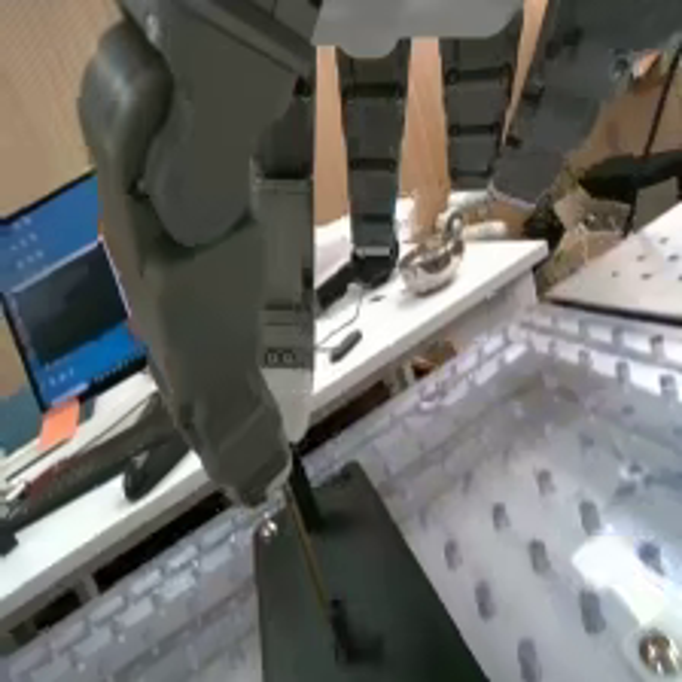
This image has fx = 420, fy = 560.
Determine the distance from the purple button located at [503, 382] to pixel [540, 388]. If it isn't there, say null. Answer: null
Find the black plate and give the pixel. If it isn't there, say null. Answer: [363, 570]
